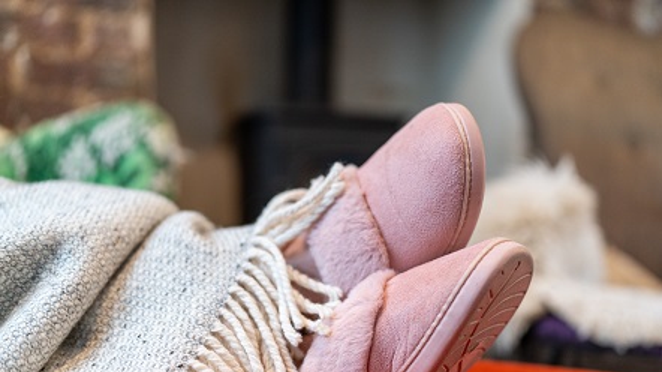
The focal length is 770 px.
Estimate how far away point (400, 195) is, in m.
0.578
